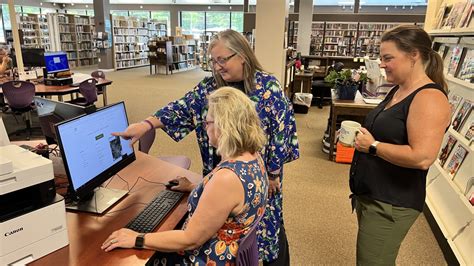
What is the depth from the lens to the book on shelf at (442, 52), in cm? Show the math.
Edges: (447, 46), (441, 57)
Real size across the line of sight ~ 13.4 cm
Size in the image = sqrt((447 - 441)**2 + (57 - 46)**2) = 13 px
Focal length ~ 340 px
Depth = focal length * real size / size in the image = 340 * 13.4 / 13 = 350.5 cm
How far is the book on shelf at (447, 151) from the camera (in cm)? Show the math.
Edges: (453, 136), (438, 162)
Real size across the line of sight ~ 26.8 cm
Size in the image = sqrt((453 - 438)**2 + (162 - 136)**2) = 30 px
Depth = focal length * real size / size in the image = 340 * 26.8 / 30 = 303.7 cm
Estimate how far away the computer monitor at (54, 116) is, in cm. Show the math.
Edges: (36, 112), (85, 112)
Real size across the line of sight ~ 26.5 cm
Size in the image = 85 - 36 = 49 px
Depth = focal length * real size / size in the image = 340 * 26.5 / 49 = 183.9 cm
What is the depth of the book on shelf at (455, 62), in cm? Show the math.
Edges: (458, 45), (449, 74)
Real size across the line of sight ~ 26.7 cm
Size in the image = sqrt((458 - 449)**2 + (74 - 45)**2) = 30 px
Depth = focal length * real size / size in the image = 340 * 26.7 / 30 = 302.6 cm
